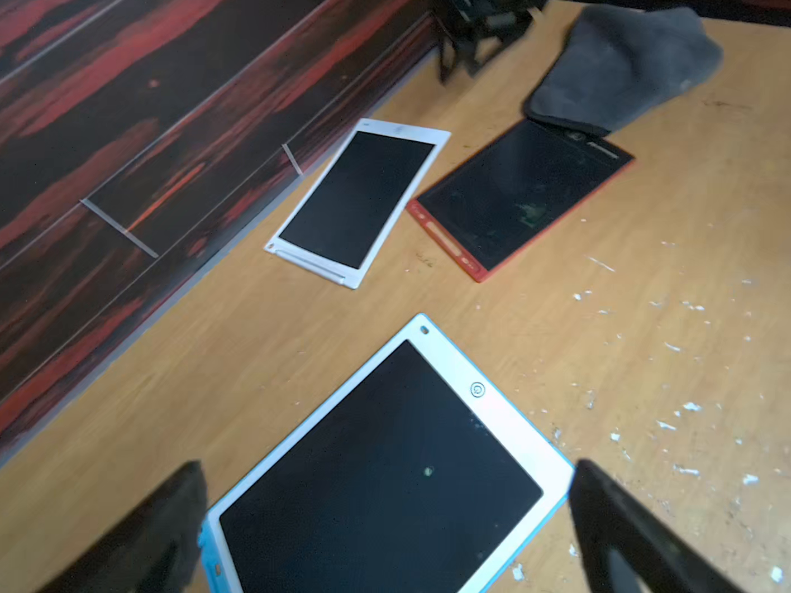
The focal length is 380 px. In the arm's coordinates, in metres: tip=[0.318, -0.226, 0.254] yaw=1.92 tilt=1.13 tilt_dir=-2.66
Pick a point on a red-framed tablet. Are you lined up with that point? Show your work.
Red-framed tablet: at (522, 193)
Spot straight below the gripper: (466, 535)
Error right in the picture ≈ 0.107 m
Error up in the picture ≈ 0.297 m
Picture right, in the arm's axes = (cos(yaw), sin(yaw)) = (cos(1.92), sin(1.92)) = (-0.342, 0.940)
Picture up, in the arm's axes = (-sin(yaw), cos(yaw)) = (-0.940, -0.342)
Move = error right * picture right + error up * picture up = 0.107 * (-0.342, 0.940) + 0.297 * (-0.940, -0.342) = (-0.316, -0.001) m
Target = tip + move = (0.318, -0.226) + (-0.316, -0.001) = (0.002, -0.227) m
Length of the move = sqrt((-0.316)^2 + (-0.001)^2) = 0.316 m
Lined up (within 0.02 m)? 0.316 >= 0.02, so no
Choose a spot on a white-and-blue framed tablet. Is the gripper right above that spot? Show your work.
White-and-blue framed tablet: at (352, 516)
Spot straight below the gripper: (466, 535)
Error right in the picture ≈ -0.090 m
Error up in the picture ≈ 0.013 m
Picture right, in the arm's axes = (cos(yaw), sin(yaw)) = (cos(1.92), sin(1.92)) = (-0.342, 0.940)
Picture up, in the arm's axes = (-sin(yaw), cos(yaw)) = (-0.940, -0.342)
Move = error right * picture right + error up * picture up = -0.090 * (-0.342, 0.940) + 0.013 * (-0.940, -0.342) = (0.019, -0.089) m
Target = tip + move = (0.318, -0.226) + (0.019, -0.089) = (0.337, -0.315) m
Length of the move = sqrt(0.019^2 + (-0.089)^2) = 0.091 m
Lined up (within 0.02 m)? 0.091 >= 0.02, so no
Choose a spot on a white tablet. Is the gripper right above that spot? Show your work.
White tablet: at (355, 199)
Spot straight below the gripper: (466, 535)
Error right in the picture ≈ -0.095 m
Error up in the picture ≈ 0.348 m
Picture right, in the arm's axes = (cos(yaw), sin(yaw)) = (cos(1.92), sin(1.92)) = (-0.342, 0.940)
Picture up, in the arm's axes = (-sin(yaw), cos(yaw)) = (-0.940, -0.342)
Move = error right * picture right + error up * picture up = -0.095 * (-0.342, 0.940) + 0.348 * (-0.940, -0.342) = (-0.295, -0.208) m
Target = tip + move = (0.318, -0.226) + (-0.295, -0.208) = (0.023, -0.434) m
Length of the move = sqrt((-0.295)^2 + (-0.208)^2) = 0.361 m
Lined up (within 0.02 m)? 0.361 >= 0.02, so no
